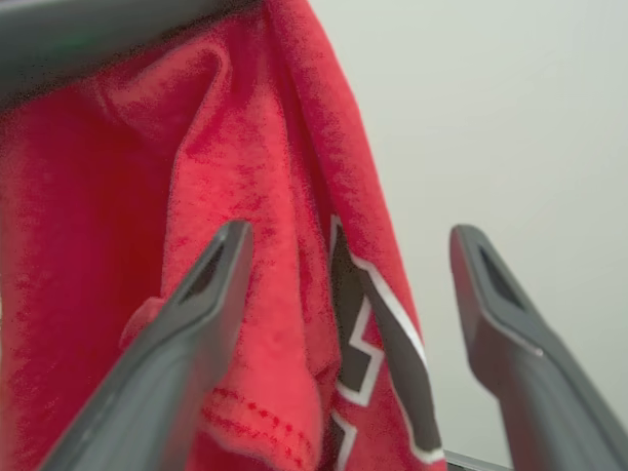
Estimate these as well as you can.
In three-dimensional space, how far apart are the jersey at (113, 185) and the surface at (544, 151)? Reply in plain English.
Estimated: 22.3 in.
In three-dimensional space, how far apart are the surface at (297, 109) and the surface at (613, 85)? Reply in plain English.
Estimated: 21.8 in.
In three-dimensional space, how far apart are the surface at (239, 91) and the surface at (83, 54)? Reply in plain English.
Estimated: 1.3 in.
In three-dimensional space, how far apart are the surface at (611, 79) and the surface at (479, 465)? Reply in plain English.
Estimated: 22.3 in.
Tell me which of the jersey at (113, 185) and the surface at (611, 79) is more distant from the lens. Reply in plain English.
the surface at (611, 79)
What's the extra depth of the surface at (479, 465) beyond the surface at (239, 91)? Reply in plain English.
It's 24.5 in farther away.
Give the range difference of the surface at (613, 85) relative to the surface at (83, 54). Reply in plain English.
It's 16.7 in farther away.
